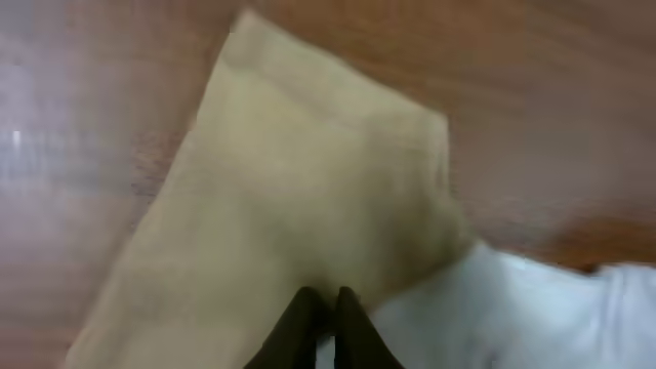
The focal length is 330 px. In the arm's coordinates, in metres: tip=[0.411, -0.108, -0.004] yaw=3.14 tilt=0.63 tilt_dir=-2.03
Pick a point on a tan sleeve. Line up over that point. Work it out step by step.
Tan sleeve: at (297, 205)
Going straight down, the gripper lands at: (313, 292)
Gap right in the picture ≈ -0.006 m
Gap up in the picture ≈ 0.028 m
Picture right, in the arm's axes = (cos(yaw), sin(yaw)) = (cos(3.14), sin(3.14)) = (-1.000, 0.002)
Picture up, in the arm's axes = (-sin(yaw), cos(yaw)) = (-0.002, -1.000)
Move = gap right · picture right + gap up · picture up = -0.006 · (-1.000, 0.002) + 0.028 · (-0.002, -1.000) = (0.006, -0.028) m
New position = tip + move = (0.411, -0.108) + (0.006, -0.028) = (0.417, -0.136) m
Length of the move = √(0.006² + (-0.028)²) = 0.029 m
Lined up to begin with (within 0.02 m)? 0.029 ≥ 0.02, so no
